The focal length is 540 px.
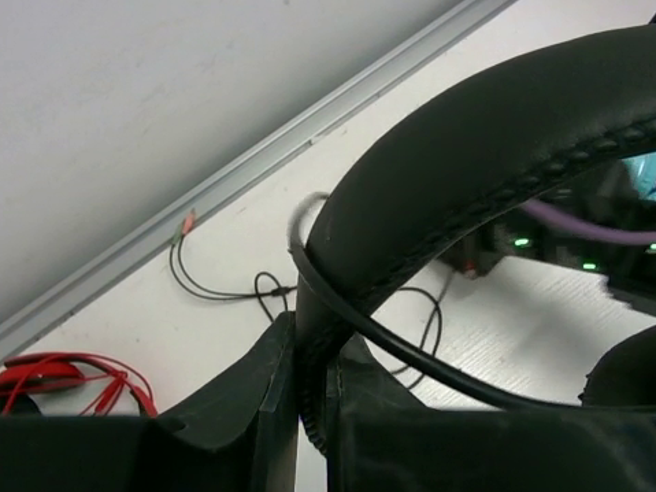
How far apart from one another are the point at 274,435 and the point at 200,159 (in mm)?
627

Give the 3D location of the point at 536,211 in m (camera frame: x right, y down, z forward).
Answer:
(0.162, -0.026, 0.414)

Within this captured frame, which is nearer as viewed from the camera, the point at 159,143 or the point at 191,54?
the point at 191,54

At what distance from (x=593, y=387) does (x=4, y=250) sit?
60.7 cm

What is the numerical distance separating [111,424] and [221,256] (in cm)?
60.1

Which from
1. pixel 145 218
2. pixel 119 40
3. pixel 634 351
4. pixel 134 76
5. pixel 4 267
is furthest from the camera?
pixel 145 218

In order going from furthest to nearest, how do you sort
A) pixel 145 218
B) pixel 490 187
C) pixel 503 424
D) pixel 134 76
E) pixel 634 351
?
pixel 145 218 → pixel 134 76 → pixel 634 351 → pixel 490 187 → pixel 503 424

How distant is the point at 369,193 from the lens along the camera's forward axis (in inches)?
3.75

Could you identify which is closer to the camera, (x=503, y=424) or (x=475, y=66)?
(x=503, y=424)

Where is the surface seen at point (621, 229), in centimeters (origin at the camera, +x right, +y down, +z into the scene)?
(21.4, -1.2, 38.6)

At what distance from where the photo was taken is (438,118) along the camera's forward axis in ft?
0.292

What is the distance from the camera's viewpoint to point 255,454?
0.066 meters

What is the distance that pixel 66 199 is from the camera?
0.589 m

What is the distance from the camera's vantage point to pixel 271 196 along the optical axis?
648mm

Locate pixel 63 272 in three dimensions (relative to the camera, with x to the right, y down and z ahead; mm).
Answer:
(-325, 32, 659)

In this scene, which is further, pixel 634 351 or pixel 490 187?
pixel 634 351

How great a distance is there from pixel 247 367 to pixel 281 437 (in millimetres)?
15

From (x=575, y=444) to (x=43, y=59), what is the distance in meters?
0.529

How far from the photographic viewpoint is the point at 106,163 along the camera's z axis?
0.588 m

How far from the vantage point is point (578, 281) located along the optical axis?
0.570m

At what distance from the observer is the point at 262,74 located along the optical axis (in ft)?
2.086

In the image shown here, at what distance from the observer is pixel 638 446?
3.3 cm

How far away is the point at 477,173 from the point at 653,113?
0.025 meters
